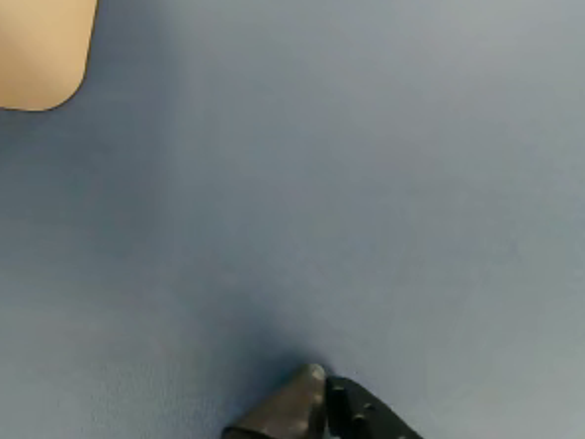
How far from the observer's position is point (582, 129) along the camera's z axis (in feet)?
0.470

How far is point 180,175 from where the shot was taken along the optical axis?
0.134 meters

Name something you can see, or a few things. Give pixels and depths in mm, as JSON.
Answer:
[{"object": "bare blue-grey table", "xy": [564, 127], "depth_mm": 143}]

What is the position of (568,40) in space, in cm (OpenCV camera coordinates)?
(7.8, -5.1, 14.8)

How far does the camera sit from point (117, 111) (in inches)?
5.34

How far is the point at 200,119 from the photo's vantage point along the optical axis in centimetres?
13.7

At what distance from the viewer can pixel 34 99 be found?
5.12 inches

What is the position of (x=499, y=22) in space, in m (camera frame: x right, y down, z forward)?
(0.059, -0.057, 0.148)

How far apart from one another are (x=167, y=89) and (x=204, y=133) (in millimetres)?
18

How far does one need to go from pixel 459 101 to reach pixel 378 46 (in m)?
0.028

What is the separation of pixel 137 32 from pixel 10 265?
77mm

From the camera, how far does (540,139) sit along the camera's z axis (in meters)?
0.142

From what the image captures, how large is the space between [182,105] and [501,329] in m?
0.104

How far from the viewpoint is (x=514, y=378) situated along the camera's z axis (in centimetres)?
13.0

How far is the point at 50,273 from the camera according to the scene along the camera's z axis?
126 millimetres
